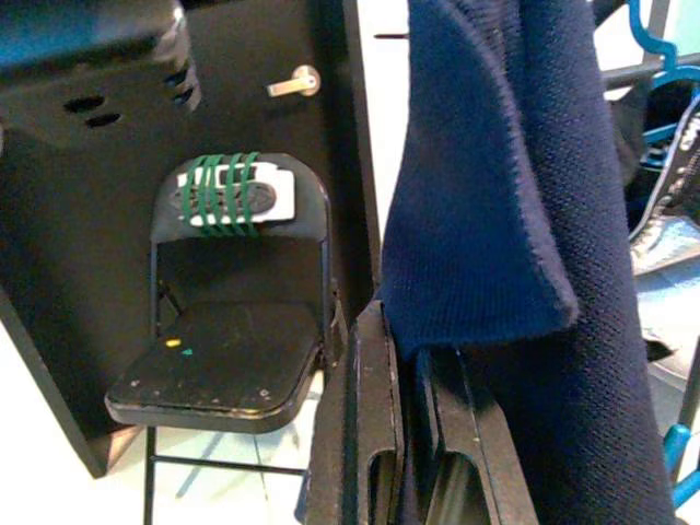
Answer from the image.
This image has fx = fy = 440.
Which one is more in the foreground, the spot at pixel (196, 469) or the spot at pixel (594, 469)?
spot at pixel (594, 469)

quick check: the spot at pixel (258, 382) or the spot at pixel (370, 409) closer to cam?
spot at pixel (370, 409)

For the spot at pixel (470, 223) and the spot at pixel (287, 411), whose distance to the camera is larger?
spot at pixel (287, 411)

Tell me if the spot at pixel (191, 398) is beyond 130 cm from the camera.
No.

